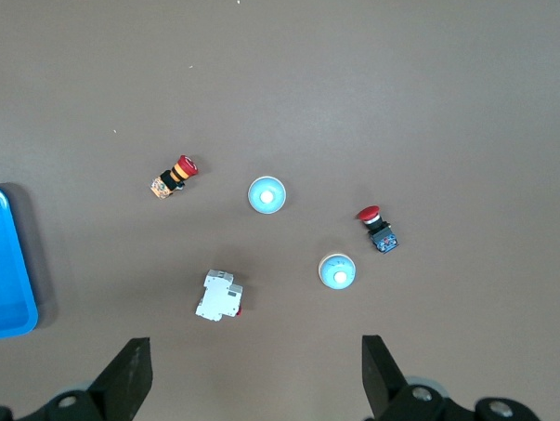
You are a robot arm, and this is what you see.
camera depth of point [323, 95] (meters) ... 0.60
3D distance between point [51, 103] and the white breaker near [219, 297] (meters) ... 0.43
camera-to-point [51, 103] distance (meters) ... 0.59
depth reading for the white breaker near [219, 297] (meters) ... 0.61
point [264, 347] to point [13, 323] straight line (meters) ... 0.44
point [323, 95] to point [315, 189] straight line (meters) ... 0.16
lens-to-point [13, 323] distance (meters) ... 0.62
